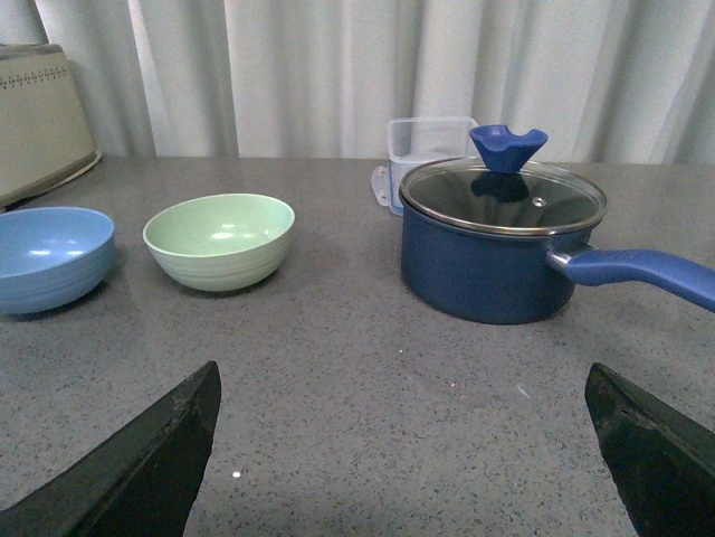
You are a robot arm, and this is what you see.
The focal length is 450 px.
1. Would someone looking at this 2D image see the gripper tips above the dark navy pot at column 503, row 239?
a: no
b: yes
a
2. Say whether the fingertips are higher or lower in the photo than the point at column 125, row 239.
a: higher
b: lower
b
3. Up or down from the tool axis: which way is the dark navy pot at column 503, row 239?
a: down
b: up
a
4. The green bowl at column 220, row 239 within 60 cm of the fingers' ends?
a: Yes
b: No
a
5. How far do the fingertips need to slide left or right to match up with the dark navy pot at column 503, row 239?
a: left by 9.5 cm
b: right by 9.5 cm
b
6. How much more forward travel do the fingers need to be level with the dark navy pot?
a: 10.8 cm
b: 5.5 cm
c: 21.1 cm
c
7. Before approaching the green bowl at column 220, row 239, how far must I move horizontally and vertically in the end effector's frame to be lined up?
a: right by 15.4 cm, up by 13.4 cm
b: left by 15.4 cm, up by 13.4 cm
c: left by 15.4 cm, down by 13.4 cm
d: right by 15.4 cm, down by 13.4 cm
c
